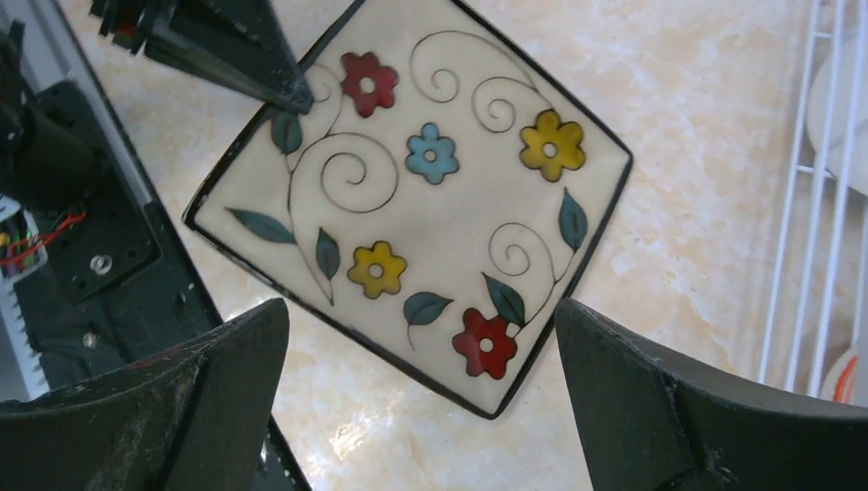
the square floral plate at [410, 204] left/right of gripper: Left.
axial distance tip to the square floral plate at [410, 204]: 0.115 m.
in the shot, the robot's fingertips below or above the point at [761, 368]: Above.
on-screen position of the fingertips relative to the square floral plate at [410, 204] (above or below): Below.
